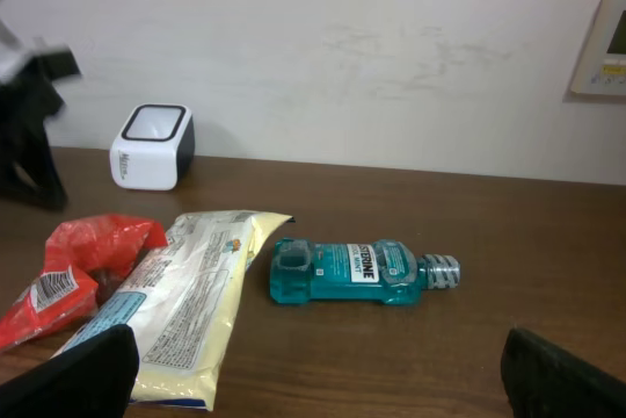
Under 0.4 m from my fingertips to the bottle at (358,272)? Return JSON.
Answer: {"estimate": true}
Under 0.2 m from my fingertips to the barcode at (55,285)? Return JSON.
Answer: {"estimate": false}
